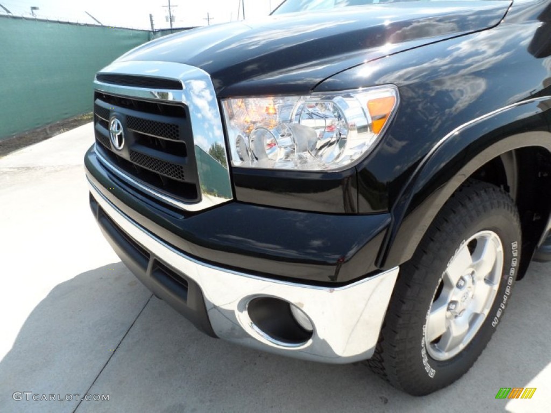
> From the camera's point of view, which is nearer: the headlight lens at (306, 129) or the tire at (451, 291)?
the headlight lens
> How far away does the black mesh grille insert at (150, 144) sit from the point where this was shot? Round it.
around 2.5 m
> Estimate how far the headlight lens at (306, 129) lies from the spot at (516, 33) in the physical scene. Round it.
around 1.0 m
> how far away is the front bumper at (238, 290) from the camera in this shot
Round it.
around 2.2 m
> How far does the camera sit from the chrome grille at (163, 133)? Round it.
around 2.4 m
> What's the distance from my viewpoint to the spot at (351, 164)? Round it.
around 2.1 m
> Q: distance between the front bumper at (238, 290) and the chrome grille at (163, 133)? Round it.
around 0.7 m
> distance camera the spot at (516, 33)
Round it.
around 2.4 m
